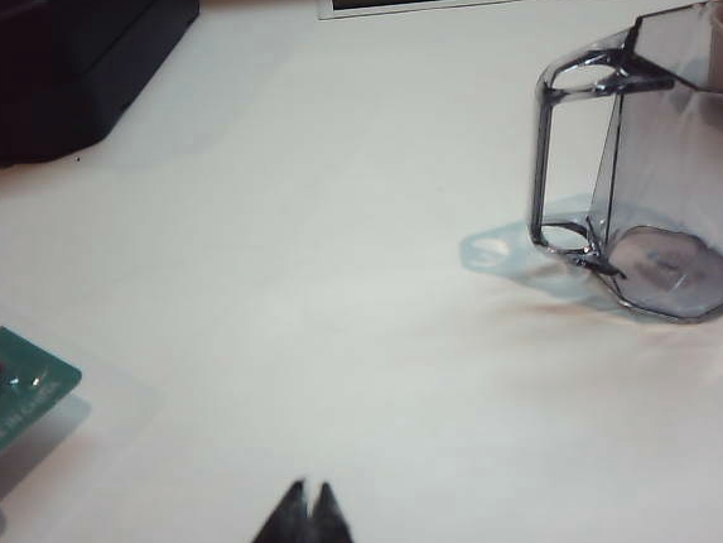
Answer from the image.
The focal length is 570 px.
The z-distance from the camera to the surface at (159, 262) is 28.7 cm.
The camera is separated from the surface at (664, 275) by 22.5 cm.
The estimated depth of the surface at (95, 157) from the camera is 36.2 cm.
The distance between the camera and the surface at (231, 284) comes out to 27.1 cm.
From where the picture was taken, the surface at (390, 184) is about 32.1 cm away.
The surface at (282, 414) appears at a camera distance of 21.8 cm.
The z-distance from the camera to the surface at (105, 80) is 36.8 cm.
